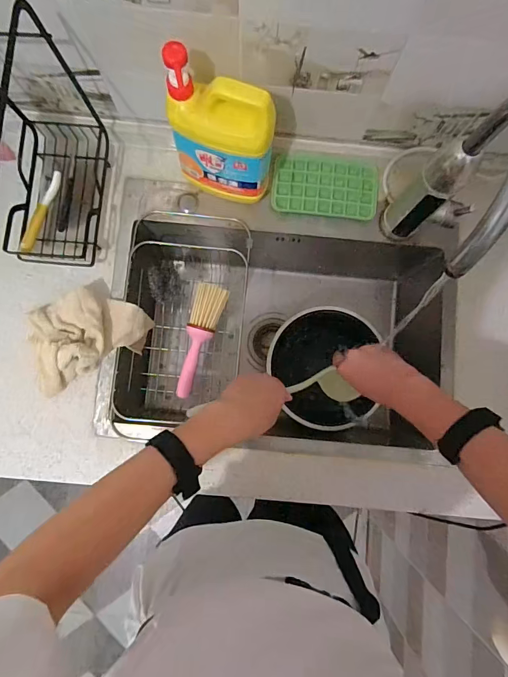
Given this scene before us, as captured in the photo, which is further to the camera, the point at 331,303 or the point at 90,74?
the point at 331,303

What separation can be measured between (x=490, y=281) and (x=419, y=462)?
0.355 meters

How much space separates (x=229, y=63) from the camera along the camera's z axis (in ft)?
1.716

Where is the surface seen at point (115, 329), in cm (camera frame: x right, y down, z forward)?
(-22.7, -1.5, 64.5)

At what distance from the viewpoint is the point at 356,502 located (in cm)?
65.4

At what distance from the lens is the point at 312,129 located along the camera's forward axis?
66.4cm

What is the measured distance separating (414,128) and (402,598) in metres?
1.127

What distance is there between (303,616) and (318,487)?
27.8 cm

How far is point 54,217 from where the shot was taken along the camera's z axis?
647 mm

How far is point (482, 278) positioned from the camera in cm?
73.2

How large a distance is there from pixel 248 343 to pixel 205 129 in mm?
444

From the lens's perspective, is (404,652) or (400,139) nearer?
(400,139)

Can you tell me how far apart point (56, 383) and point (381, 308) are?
2.167ft

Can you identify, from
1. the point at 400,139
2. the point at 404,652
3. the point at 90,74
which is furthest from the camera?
the point at 404,652

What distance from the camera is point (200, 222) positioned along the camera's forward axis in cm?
70.0

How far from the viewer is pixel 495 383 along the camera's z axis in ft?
2.268

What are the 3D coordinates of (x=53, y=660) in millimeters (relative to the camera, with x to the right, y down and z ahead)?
(-131, 210, 256)

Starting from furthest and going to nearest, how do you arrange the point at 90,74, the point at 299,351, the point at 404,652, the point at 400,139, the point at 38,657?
the point at 404,652 → the point at 299,351 → the point at 400,139 → the point at 90,74 → the point at 38,657

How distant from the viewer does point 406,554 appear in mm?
1057

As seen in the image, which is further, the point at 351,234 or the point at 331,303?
the point at 331,303

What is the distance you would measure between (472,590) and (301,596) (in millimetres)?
547

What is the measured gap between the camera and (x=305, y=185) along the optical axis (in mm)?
688

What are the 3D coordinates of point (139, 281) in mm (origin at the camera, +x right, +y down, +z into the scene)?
(-202, -100, 690)
